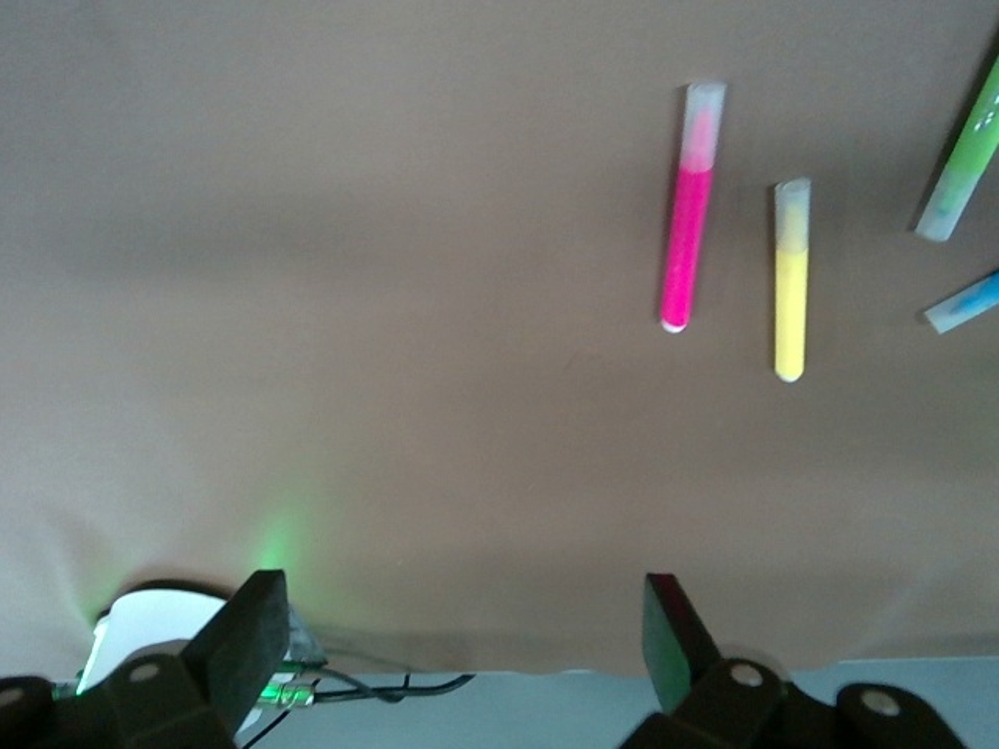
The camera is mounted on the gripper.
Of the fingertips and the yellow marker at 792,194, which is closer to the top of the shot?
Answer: the yellow marker at 792,194
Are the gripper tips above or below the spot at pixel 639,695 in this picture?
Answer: above
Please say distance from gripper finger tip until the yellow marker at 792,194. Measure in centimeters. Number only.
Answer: 24.9
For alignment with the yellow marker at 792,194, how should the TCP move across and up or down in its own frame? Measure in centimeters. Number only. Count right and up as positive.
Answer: +15.0, +14.1
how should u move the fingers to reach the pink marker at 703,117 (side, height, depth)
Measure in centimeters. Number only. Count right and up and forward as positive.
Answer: +9.8, +16.9, +11.6
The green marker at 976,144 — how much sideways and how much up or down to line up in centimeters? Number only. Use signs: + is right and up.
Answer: +22.3, +15.9
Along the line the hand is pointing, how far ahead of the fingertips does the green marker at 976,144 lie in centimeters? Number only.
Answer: 12.1
